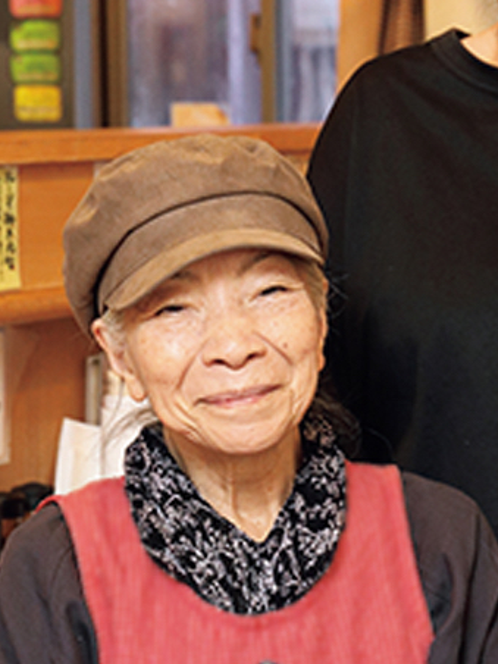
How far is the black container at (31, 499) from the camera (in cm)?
202.7
